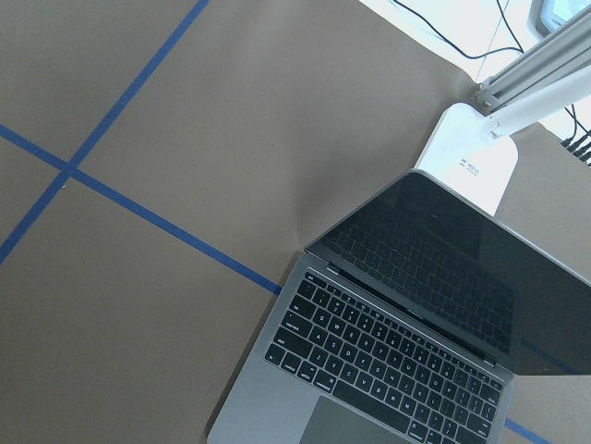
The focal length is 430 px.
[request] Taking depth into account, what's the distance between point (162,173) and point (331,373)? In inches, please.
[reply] I'd say 10.9 inches.
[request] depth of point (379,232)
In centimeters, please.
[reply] About 38.4 centimeters from the camera.
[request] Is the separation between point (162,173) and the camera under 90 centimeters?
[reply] yep
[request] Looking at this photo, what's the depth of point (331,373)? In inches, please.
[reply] I'd estimate 17.9 inches.
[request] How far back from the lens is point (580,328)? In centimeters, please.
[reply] Its depth is about 37.4 centimeters.
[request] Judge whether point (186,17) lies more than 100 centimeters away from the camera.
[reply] nope
